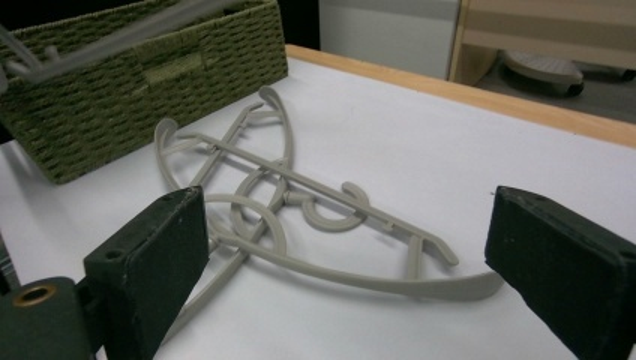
Need depth of the point at (137,113) from the camera. (in centimeters) Roughly is fine.
=> 41 cm
The point at (68,231) and the point at (198,53): distance (centimeters)? Roughly is fine.
=> 27 cm
In this picture, how far from the camera is the point at (68,231) (centimeters)? Roughly is fine.
=> 32 cm
Estimate, in the real 3D scene, the distance from the point at (426,18) to the point at (137,113). (in centimeters) Roughly is fine.
=> 135 cm
